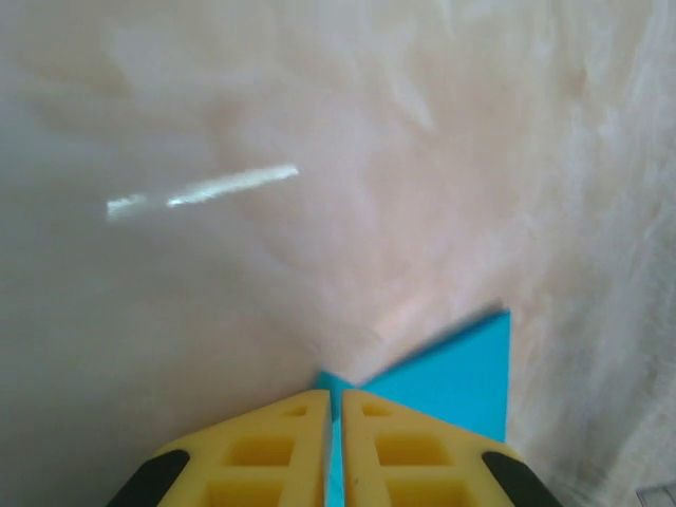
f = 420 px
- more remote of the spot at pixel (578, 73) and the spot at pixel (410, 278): The spot at pixel (578, 73)
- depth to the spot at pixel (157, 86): 64 mm
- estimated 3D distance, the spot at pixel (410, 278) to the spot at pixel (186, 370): 59 mm
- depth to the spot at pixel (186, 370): 75 mm
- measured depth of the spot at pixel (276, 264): 83 mm
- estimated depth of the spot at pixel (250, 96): 74 mm
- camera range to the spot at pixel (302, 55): 79 mm
